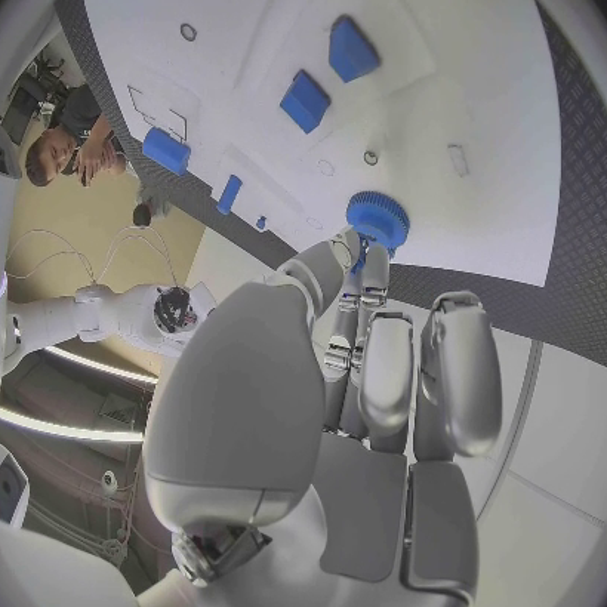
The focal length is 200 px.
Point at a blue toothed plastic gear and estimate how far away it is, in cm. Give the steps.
Pixel: (375, 216)
Edges: (350, 200), (406, 236)
Size in pixels = sqrt((406 - 350)^2 + (236 - 200)^2) = 67 px
Physical size: about 5.9 cm
Distance = focal length * physical size / size in pixels = 200 * 5.9 / 67 = 17.6 cm
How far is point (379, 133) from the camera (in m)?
0.098
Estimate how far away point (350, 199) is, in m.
0.184
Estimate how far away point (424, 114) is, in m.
0.071
